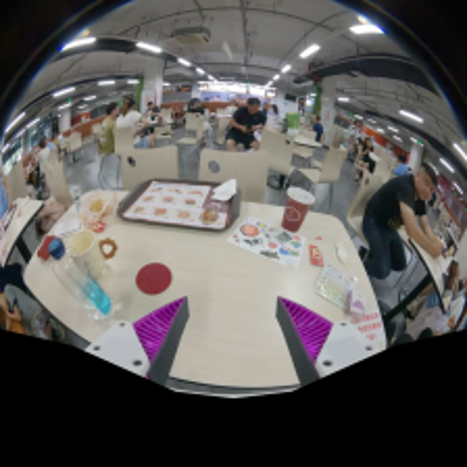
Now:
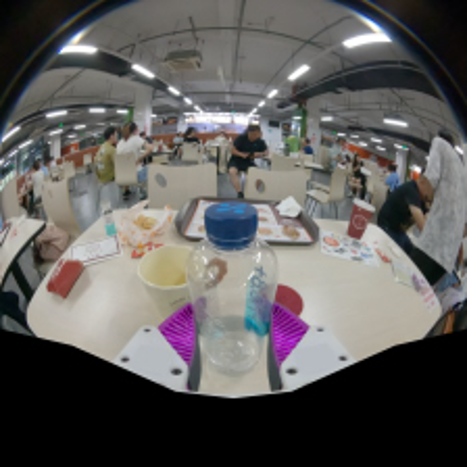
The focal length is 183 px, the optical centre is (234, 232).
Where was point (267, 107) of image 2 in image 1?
[284, 81]
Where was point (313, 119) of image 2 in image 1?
[329, 98]
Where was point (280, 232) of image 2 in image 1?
[197, 216]
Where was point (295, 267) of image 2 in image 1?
[186, 252]
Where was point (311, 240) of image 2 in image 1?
[223, 227]
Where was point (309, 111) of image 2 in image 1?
[324, 90]
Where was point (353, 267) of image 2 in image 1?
[256, 263]
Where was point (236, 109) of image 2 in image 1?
[251, 80]
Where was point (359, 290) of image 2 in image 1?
[240, 289]
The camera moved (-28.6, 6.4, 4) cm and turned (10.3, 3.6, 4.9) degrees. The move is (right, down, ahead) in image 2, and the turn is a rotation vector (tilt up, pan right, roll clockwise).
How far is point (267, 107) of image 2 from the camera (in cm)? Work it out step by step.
In image 1: (284, 81)
Lens distortion: too large to triangulate
Depth by eye ≈ 608.6 cm
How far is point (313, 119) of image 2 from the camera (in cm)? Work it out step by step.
In image 1: (329, 98)
Lens distortion: too large to triangulate
Depth by eye ≈ 528.7 cm
